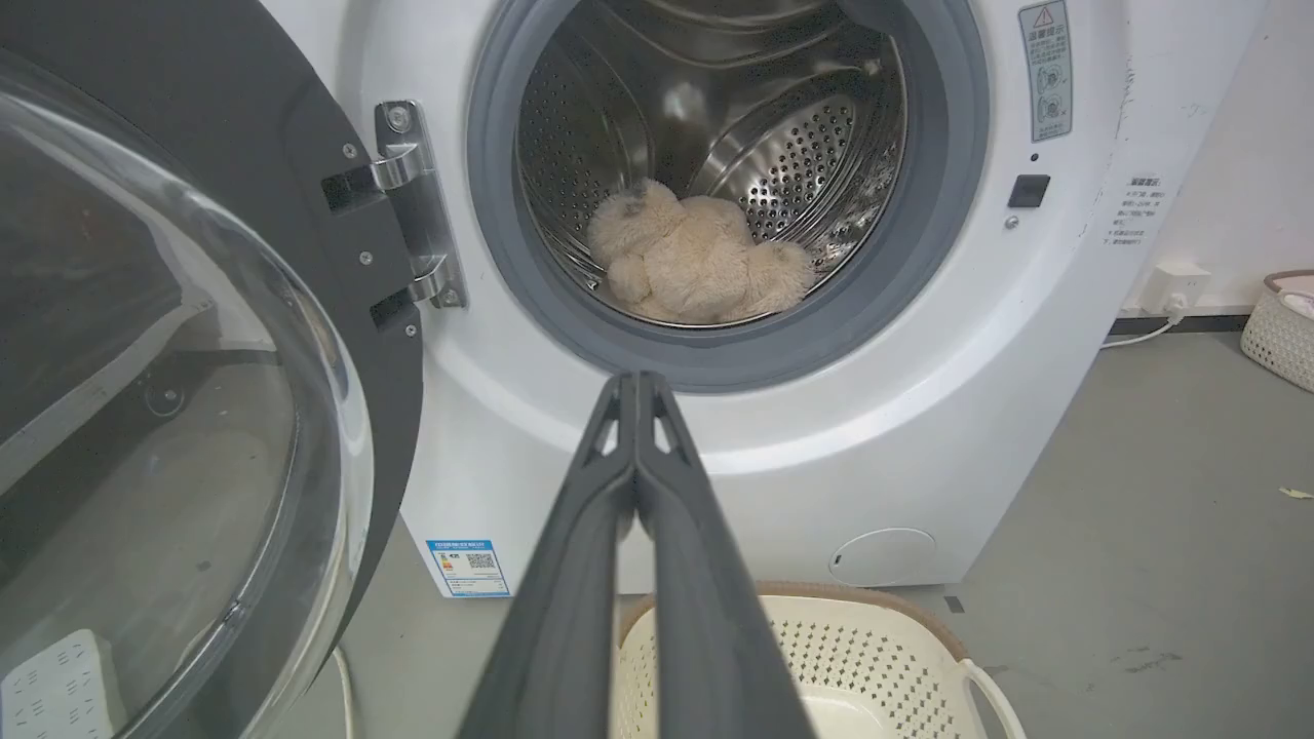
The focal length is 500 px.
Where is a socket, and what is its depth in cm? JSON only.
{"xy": [1179, 278], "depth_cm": 90.9}
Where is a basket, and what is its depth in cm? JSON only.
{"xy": [883, 670], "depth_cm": 47.1}
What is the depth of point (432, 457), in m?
0.449
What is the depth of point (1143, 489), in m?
0.700
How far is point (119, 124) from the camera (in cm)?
17.8
